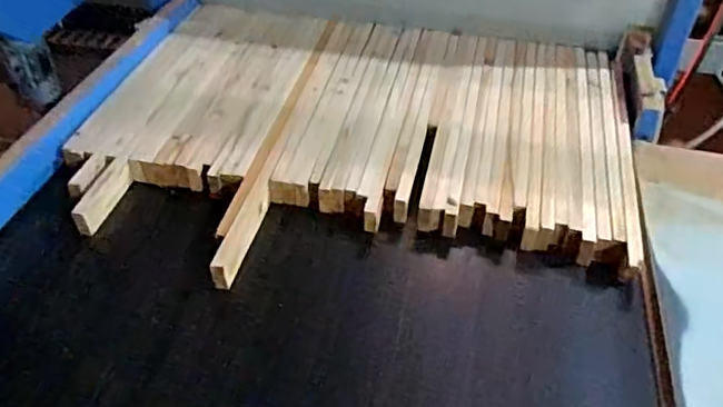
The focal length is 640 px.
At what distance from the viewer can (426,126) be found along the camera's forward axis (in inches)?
36.81

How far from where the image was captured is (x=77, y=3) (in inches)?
80.45

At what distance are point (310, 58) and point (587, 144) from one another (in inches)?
18.58

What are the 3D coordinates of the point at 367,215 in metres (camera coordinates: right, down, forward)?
(0.008, 0.015, 0.801)

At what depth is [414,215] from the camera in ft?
2.654

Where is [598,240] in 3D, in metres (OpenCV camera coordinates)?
(0.288, 0.045, 0.774)

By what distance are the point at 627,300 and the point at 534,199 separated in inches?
6.53

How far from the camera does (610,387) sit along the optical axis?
67.5 centimetres

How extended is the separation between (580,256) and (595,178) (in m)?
0.133

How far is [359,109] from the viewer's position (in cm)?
96.4

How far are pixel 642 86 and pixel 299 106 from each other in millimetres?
523

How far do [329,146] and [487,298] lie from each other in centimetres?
30.3

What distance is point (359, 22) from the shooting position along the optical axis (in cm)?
118.4

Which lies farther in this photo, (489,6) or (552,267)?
(489,6)

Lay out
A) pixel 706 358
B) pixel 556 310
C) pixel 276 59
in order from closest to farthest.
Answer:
1. pixel 706 358
2. pixel 556 310
3. pixel 276 59

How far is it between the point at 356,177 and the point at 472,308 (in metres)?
0.230

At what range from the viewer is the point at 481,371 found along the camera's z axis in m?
0.695

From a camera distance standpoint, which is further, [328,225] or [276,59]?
[276,59]

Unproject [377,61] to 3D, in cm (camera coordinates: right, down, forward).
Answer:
(2.7, -24.1, 108.7)

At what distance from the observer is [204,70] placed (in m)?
1.056

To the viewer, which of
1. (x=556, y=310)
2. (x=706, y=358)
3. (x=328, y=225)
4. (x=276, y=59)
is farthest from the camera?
(x=276, y=59)

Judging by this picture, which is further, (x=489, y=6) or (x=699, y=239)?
(x=489, y=6)

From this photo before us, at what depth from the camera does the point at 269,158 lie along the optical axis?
0.865 meters
